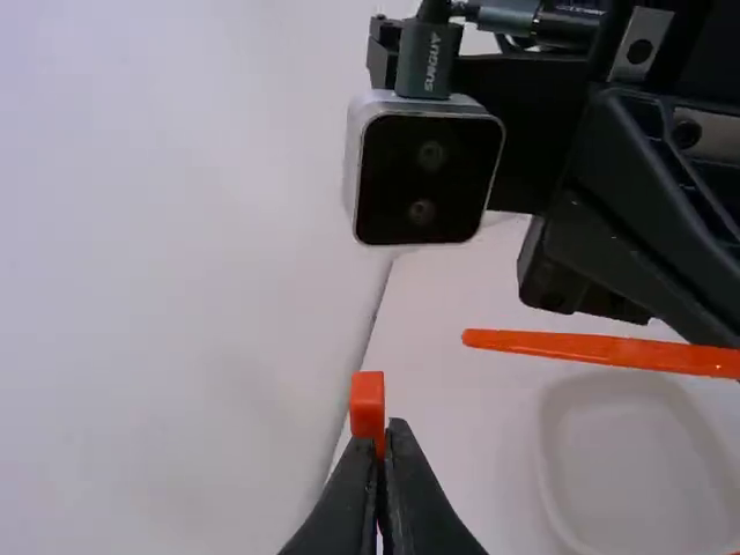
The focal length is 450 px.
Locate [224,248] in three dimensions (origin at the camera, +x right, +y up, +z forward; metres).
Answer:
(-0.181, 0.040, 0.527)

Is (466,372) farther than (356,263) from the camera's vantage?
No

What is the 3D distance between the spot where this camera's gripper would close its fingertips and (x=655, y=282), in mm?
68

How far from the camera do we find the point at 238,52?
690mm

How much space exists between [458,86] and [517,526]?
391 millimetres

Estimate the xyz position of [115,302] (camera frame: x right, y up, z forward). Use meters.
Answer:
(-0.226, -0.017, 0.383)

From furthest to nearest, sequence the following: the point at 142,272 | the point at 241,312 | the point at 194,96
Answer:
the point at 194,96 → the point at 241,312 → the point at 142,272

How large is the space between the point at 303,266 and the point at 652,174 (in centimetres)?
59.7

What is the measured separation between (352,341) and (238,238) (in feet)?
0.852

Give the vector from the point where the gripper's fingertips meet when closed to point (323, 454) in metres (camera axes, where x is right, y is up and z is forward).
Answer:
(-0.072, -0.184, 0.473)

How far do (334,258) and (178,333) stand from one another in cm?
36.5

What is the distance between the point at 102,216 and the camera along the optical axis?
39.8 cm

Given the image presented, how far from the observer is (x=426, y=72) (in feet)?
0.409

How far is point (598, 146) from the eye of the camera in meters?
0.116

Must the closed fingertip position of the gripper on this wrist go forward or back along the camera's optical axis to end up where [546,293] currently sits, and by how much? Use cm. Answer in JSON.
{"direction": "forward", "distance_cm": 5.9}

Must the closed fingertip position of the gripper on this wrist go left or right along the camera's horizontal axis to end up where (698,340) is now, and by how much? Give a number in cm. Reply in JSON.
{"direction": "right", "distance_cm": 6.2}

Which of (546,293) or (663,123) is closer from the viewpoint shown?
(663,123)

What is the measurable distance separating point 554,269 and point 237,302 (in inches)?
16.95

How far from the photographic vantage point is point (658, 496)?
0.365 metres

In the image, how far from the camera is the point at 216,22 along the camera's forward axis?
659 mm

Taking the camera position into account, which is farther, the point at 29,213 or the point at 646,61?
the point at 29,213

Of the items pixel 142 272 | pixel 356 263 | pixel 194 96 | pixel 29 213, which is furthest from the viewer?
pixel 356 263

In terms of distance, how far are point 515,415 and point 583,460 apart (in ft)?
0.306

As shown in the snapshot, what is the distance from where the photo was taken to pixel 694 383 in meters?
0.432

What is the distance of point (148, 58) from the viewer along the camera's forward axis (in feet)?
1.682

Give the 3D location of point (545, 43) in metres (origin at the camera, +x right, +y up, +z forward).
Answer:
(0.061, 0.089, 0.167)

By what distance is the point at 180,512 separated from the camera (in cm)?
37.2
